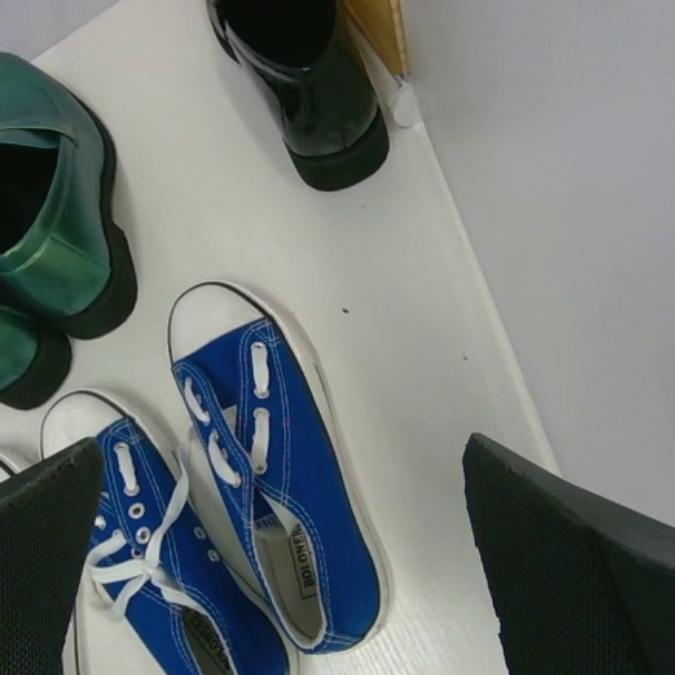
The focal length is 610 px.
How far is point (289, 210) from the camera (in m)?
0.460
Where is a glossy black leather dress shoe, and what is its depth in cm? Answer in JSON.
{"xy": [292, 45], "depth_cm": 39.7}
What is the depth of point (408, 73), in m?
0.416
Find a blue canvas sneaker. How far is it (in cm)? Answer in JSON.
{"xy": [155, 567], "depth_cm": 34.0}
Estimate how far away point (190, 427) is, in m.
0.431
